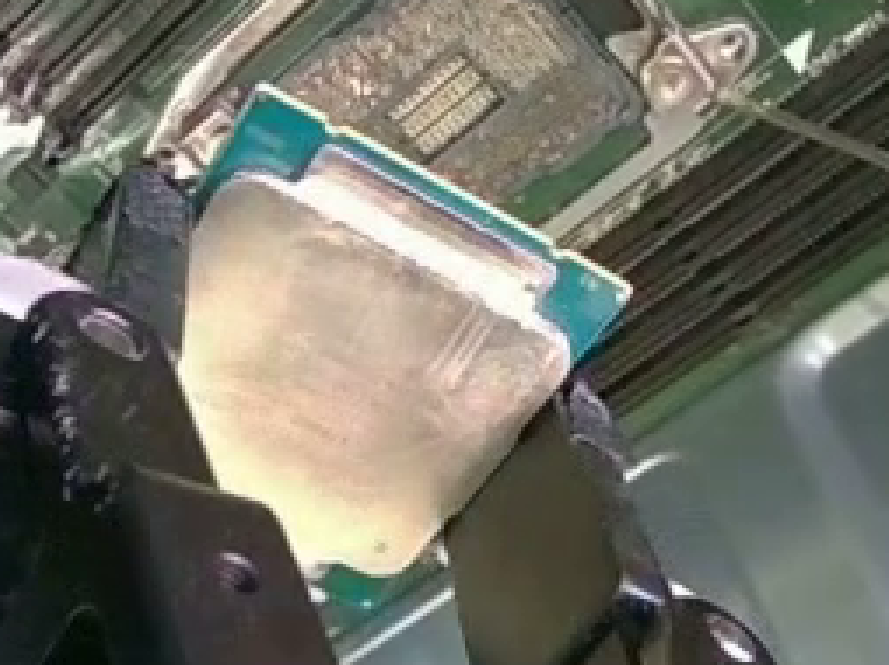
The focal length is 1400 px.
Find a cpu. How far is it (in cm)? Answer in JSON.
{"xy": [365, 348], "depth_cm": 14.3}
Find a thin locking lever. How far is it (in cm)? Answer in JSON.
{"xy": [866, 152], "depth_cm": 26.8}
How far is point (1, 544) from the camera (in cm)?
10.8
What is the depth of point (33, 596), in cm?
9.8
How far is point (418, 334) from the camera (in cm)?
14.2
